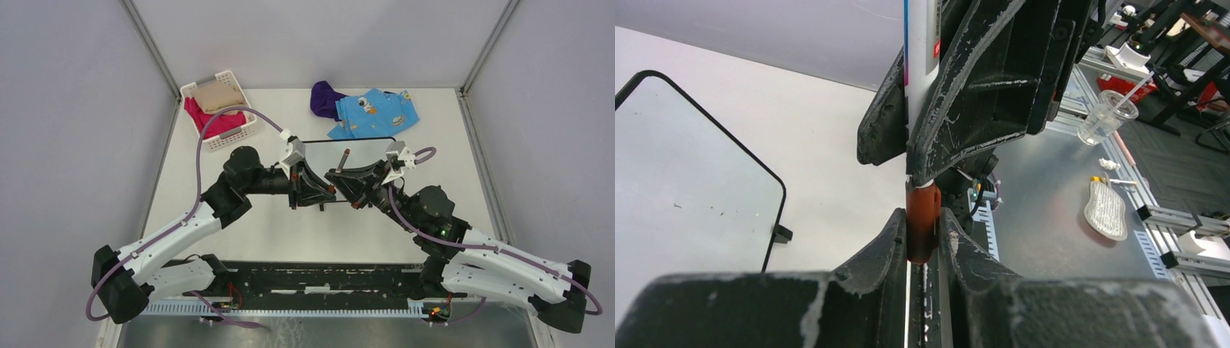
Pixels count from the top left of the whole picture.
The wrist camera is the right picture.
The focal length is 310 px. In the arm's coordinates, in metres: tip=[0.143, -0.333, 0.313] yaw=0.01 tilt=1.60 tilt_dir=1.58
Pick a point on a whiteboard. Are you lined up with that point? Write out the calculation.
Whiteboard: pixel (688, 181)
Spot straight below the gripper: (923, 214)
Error right in the image: about -0.194 m
Error up in the image: about 0.111 m
Image right, in the arm's axes = (cos(yaw), sin(yaw)) = (cos(0.01), sin(0.01)) = (1.000, 0.010)
Image up, in the arm's axes = (-sin(yaw), cos(yaw)) = (-0.010, 1.000)
Move = error right * image right + error up * image up = -0.194 * (1.000, 0.010) + 0.111 * (-0.010, 1.000) = (-0.195, 0.109) m
Goal = tip + move = (0.143, -0.333) + (-0.195, 0.109) = (-0.052, -0.224) m
Distance to move = sqrt((-0.195)^2 + 0.109^2) = 0.223 m
Lined up (within 0.02 m)? 0.223 >= 0.02, so no
